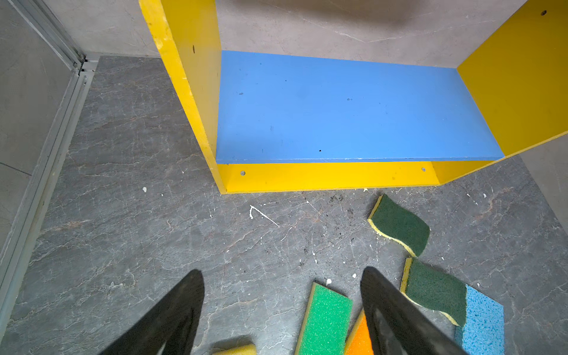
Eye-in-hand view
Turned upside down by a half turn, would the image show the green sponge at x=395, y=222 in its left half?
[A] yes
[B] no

[A]

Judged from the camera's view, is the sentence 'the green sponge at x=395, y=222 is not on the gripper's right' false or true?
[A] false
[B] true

[A]

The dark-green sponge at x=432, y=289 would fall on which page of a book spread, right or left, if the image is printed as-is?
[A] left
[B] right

[B]

